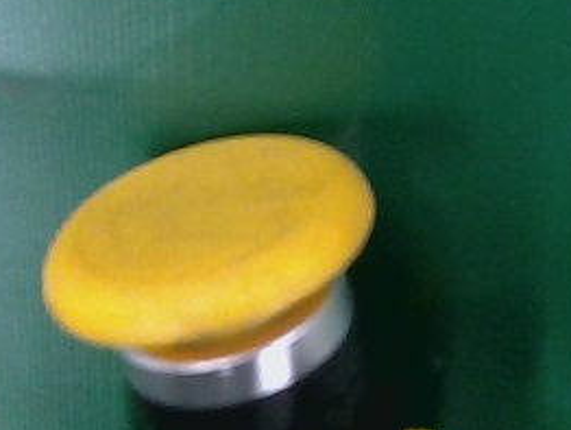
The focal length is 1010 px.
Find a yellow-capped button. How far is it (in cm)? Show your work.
Position in the image: (225, 236)
Edge pixels: (44, 287), (373, 210)
Size in pixels = sqrt((373 - 44)^2 + (287 - 210)^2) = 338 px
Physical size ≈ 4.1 cm
Distance from the camera = focal length * physical size / size in pixels = 1010 * 4.1 / 338 = 12.3 cm
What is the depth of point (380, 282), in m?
0.139
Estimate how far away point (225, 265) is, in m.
0.116
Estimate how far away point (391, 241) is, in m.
0.136
